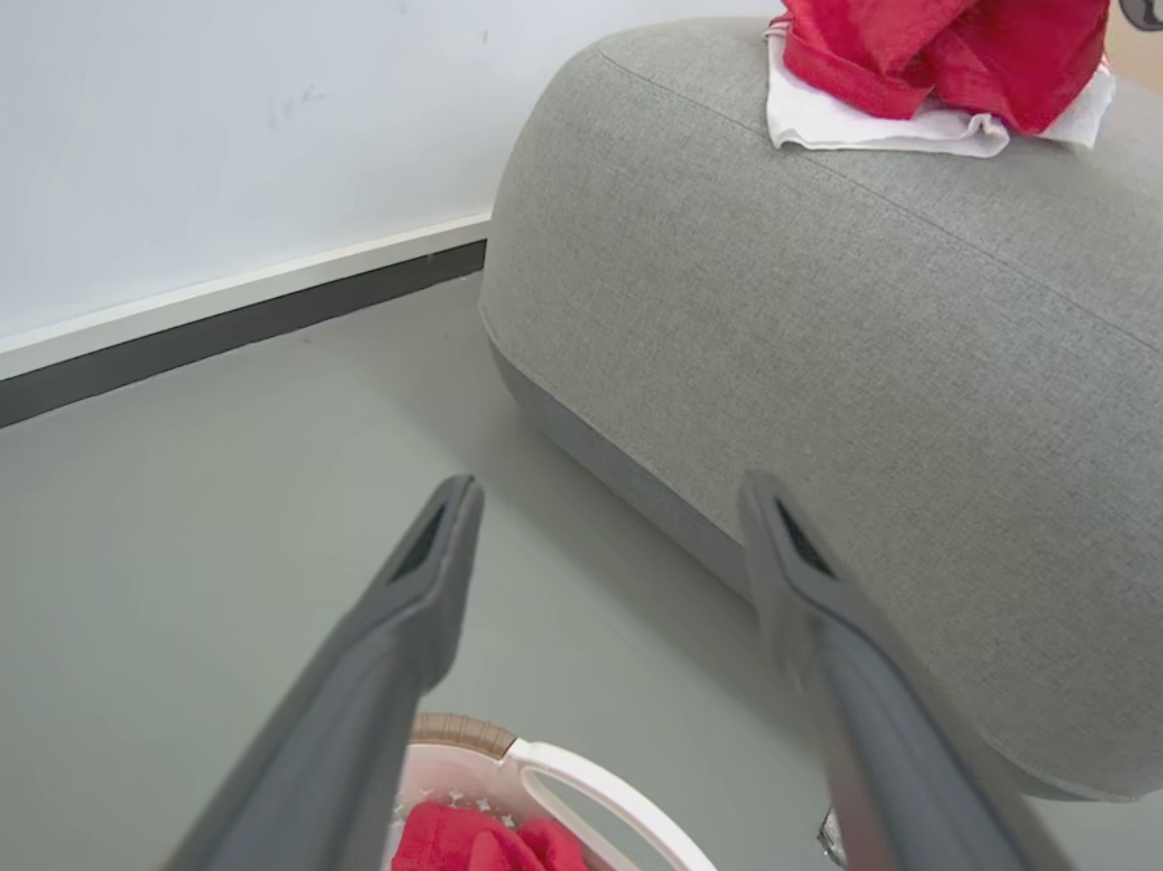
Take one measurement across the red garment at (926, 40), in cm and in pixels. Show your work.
Real size ≈ 15.1 cm
Edge pixels: (787, 40), (1102, 40)
Size in pixels = 1102 - 787 = 315 px
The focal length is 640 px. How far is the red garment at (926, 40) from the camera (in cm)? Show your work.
Depth = focal length * real size / size in pixels = 640 * 15.1 / 315 = 30.7 cm
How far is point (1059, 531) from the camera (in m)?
0.297
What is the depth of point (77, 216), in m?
0.424
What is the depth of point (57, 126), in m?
0.385
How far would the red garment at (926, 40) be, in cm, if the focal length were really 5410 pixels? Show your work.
Depth = focal length * real size / size in pixels = 5410 * 15.1 / 315 = 259.3 cm
